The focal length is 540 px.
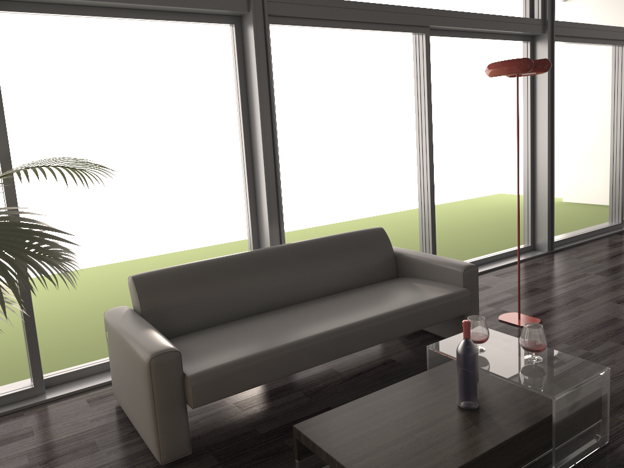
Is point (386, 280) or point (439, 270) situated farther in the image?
point (386, 280)

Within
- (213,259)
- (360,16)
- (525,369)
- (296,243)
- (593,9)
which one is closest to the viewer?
(525,369)

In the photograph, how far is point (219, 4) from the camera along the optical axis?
3.44 m

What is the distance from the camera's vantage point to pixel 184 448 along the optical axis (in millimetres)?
2387

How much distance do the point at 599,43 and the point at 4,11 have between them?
18.9 ft

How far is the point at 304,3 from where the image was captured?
3.79 meters

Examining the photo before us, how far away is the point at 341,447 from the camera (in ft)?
6.60

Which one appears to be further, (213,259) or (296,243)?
(296,243)

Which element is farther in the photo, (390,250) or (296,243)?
(390,250)

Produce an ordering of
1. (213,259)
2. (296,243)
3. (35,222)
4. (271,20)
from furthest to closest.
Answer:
(271,20) > (296,243) > (213,259) > (35,222)

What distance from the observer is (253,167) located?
3.82 m

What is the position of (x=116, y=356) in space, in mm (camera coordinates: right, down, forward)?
(-988, 724, 2732)

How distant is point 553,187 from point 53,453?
16.4 ft

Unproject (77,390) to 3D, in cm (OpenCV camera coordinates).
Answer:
(-136, 104, 314)

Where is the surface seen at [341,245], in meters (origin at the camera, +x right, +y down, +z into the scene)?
(0.20, 0.22, 3.61)

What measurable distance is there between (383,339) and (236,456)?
0.96 m

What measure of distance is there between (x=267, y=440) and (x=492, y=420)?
1.04 m

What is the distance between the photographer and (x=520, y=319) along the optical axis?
3832mm

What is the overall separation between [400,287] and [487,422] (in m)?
1.33

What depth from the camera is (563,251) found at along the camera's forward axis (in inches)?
223

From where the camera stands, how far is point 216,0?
3429mm

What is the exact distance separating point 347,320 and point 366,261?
33.9 inches

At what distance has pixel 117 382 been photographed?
2814mm
